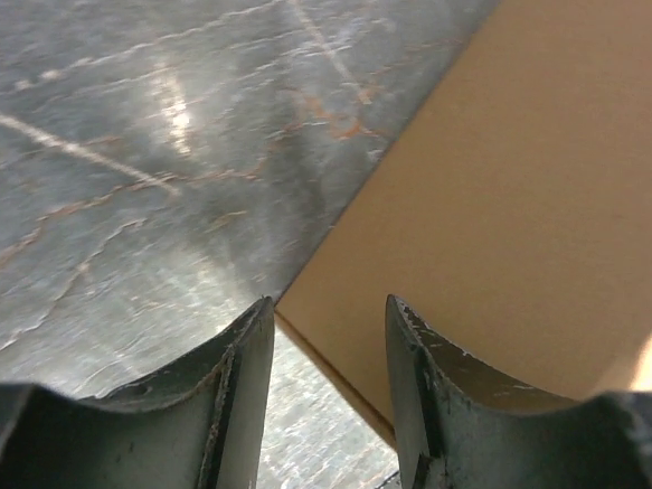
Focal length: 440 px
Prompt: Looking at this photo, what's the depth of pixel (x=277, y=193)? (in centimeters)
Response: approx. 18.0 cm

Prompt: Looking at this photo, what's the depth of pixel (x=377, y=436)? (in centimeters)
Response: approx. 31.7 cm

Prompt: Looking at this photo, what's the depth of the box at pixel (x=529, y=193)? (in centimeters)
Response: approx. 15.0 cm

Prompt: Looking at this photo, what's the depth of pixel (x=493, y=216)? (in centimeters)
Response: approx. 15.4 cm

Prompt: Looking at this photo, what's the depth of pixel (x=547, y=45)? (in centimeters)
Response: approx. 17.7 cm

